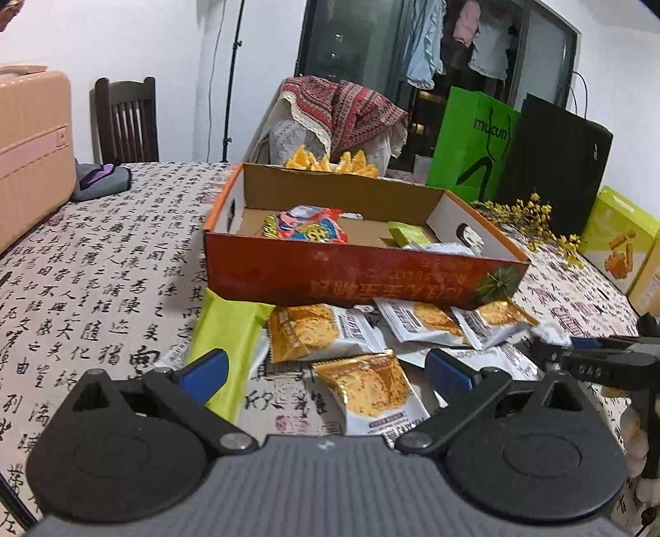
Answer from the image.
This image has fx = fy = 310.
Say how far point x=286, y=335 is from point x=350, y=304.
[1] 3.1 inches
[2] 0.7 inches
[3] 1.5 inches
1
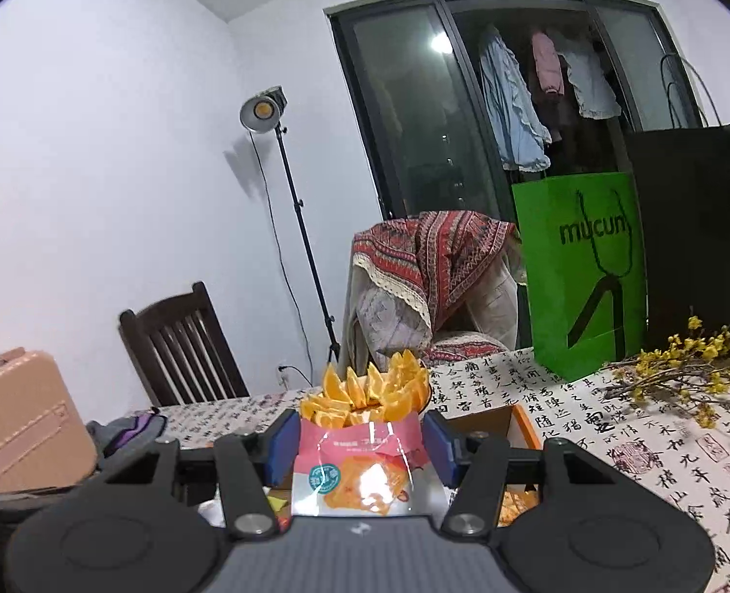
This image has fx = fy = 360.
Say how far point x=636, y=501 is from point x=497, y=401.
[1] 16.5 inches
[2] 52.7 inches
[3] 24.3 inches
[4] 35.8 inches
1
